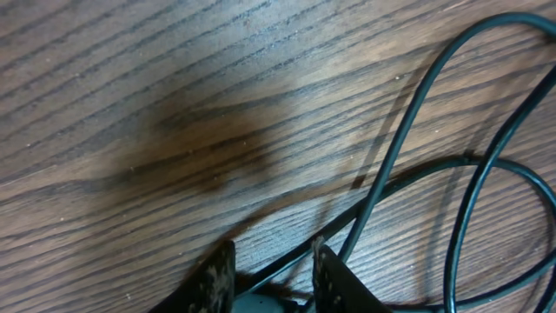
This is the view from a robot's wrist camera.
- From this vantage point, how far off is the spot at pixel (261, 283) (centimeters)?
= 13
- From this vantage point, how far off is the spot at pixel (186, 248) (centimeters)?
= 12
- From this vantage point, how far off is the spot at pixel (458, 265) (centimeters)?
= 15
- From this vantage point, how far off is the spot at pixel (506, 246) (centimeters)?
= 15
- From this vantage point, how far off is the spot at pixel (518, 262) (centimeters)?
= 15
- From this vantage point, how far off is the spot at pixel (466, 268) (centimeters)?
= 15
